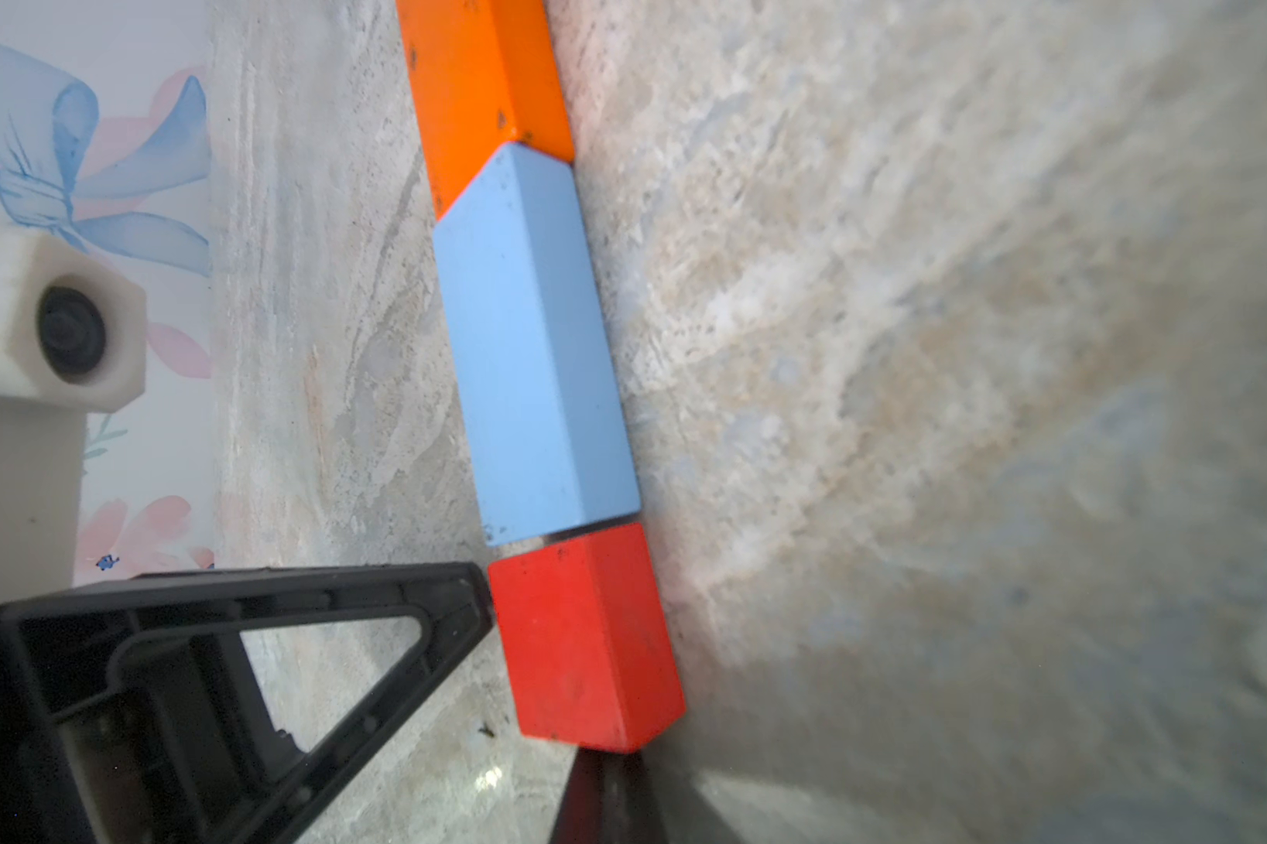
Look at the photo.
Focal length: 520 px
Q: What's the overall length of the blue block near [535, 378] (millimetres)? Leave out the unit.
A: 60
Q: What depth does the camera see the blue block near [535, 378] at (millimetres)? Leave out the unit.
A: 85
